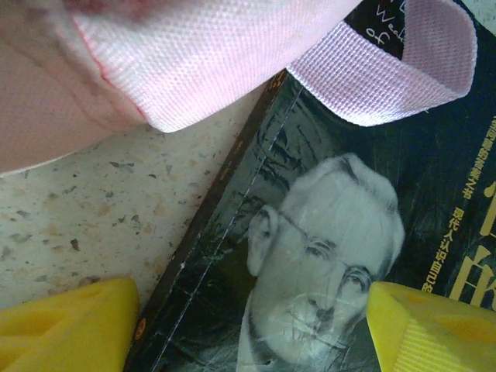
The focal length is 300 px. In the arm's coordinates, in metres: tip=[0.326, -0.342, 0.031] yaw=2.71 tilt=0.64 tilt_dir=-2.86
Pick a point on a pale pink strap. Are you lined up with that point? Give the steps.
Pale pink strap: at (370, 88)
Where the gripper would land if lowered vertically: (246, 292)
Gap right in the image ≈ 0.032 m
Gap up in the image ≈ 0.063 m
Image right, in the arm's axes = (cos(yaw), sin(yaw)) = (cos(2.71), sin(2.71)) = (-0.908, 0.418)
Image up, in the arm's axes = (-sin(yaw), cos(yaw)) = (-0.418, -0.908)
Move = gap right × image right + gap up × image up = 0.032 × (-0.908, 0.418) + 0.063 × (-0.418, -0.908) = (-0.055, -0.044) m
Goal = tip + move = (0.326, -0.342) + (-0.055, -0.044) = (0.271, -0.386) m
Length of the move = √((-0.055)² + (-0.044)²) = 0.070 m
Lined up (within 0.02 m)? 0.070 ≥ 0.02, so no
